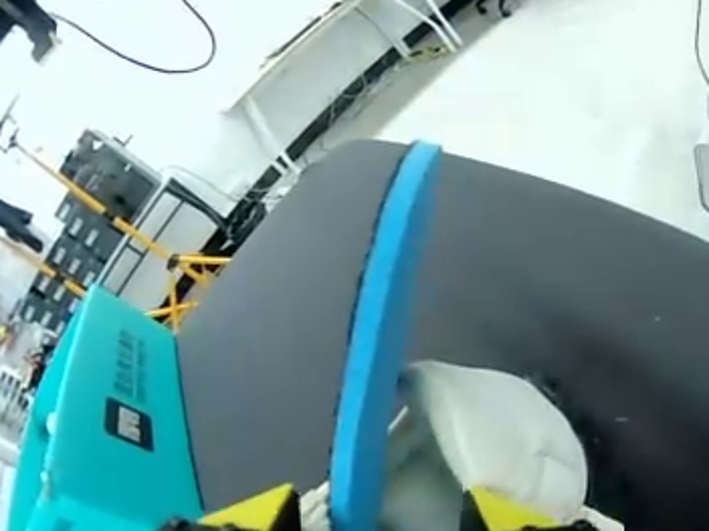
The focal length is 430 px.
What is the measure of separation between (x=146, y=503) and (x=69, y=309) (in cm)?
267.0

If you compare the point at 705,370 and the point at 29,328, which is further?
the point at 29,328

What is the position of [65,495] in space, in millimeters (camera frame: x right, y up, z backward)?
(-219, -156, -226)

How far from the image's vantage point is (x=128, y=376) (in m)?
0.43

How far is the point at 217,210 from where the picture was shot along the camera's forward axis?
3.06 meters

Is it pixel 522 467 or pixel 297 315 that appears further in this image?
pixel 297 315

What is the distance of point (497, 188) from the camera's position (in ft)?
1.08

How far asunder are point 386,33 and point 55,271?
2852 millimetres

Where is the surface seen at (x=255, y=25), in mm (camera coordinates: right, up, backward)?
(-712, 1760, -2665)

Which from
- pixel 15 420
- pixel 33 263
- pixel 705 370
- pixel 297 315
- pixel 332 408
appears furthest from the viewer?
pixel 15 420

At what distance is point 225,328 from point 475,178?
1.110ft

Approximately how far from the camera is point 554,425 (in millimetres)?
110

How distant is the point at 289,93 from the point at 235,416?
2983 millimetres

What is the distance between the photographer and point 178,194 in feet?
8.44

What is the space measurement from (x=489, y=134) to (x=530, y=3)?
1583mm

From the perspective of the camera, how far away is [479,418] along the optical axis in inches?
4.01

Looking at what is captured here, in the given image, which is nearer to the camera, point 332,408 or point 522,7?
point 332,408

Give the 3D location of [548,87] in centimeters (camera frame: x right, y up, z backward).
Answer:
(86.6, 85.9, -170.7)

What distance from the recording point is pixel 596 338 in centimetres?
20.2

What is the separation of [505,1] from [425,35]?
71.9cm

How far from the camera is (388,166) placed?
46.9 centimetres

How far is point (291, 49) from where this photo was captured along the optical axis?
231.4 centimetres

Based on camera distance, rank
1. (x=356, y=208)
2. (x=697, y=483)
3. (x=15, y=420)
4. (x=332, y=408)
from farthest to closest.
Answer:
(x=15, y=420), (x=356, y=208), (x=332, y=408), (x=697, y=483)
